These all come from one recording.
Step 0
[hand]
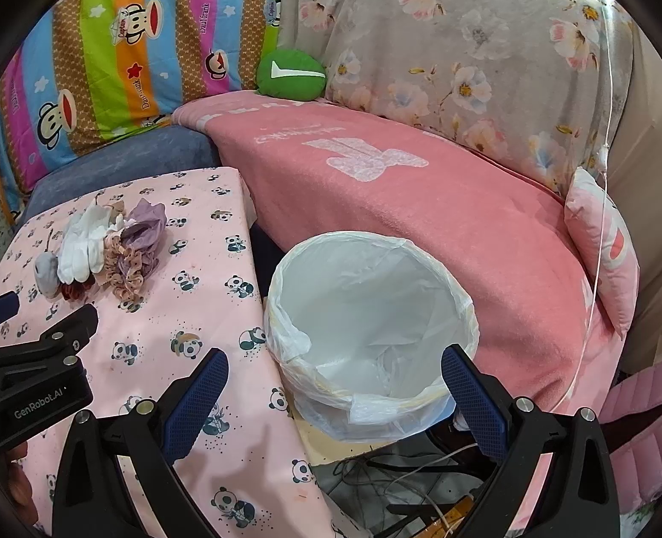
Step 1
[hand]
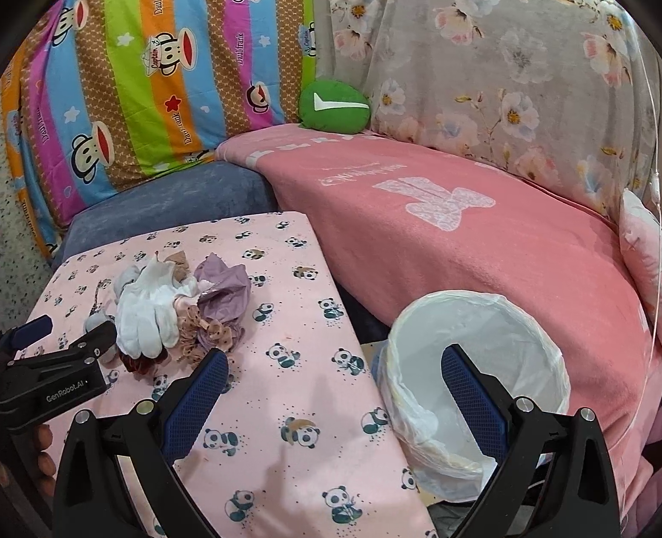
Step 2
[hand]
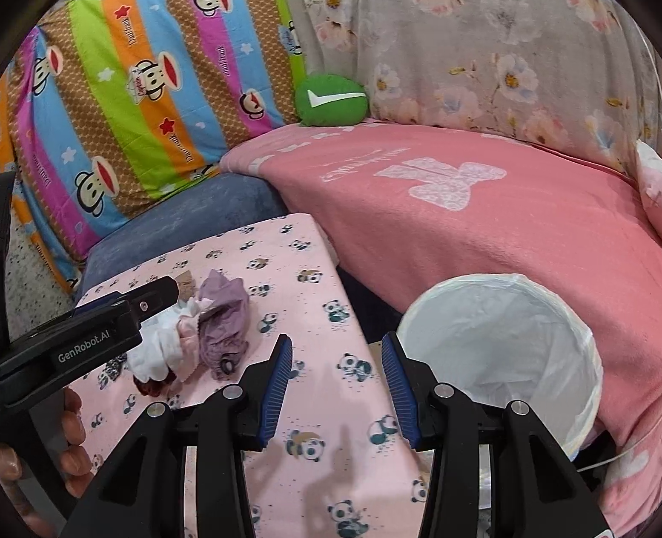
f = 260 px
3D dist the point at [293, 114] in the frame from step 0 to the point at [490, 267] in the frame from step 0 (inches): 30.8
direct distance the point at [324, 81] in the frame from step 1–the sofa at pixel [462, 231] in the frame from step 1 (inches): 44.3
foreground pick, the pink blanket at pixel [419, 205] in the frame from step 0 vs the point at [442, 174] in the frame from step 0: pink blanket at pixel [419, 205] in the frame from step 0
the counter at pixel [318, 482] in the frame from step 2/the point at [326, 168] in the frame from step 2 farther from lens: point at [326, 168] in the frame from step 2
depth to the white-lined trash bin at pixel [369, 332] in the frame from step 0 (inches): 18.1
